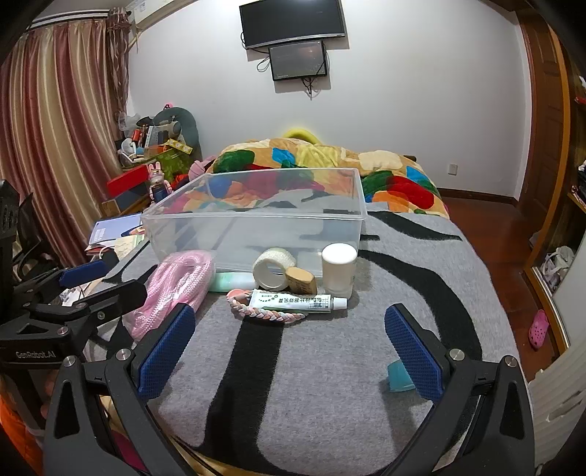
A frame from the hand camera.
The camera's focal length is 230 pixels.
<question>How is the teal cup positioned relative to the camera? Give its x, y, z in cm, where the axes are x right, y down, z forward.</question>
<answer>(7.1, 8.5, 11.1)</answer>
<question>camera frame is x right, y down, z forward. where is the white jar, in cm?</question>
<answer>(4.0, 2.1, 17.4)</answer>
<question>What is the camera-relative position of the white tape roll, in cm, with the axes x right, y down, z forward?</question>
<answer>(-1.3, 2.4, 20.3)</answer>
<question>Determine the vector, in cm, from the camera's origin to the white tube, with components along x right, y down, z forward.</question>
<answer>(0.5, 4.9, 18.4)</answer>
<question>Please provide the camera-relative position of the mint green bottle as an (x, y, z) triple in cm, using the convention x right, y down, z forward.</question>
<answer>(-5.6, 3.9, 22.0)</answer>
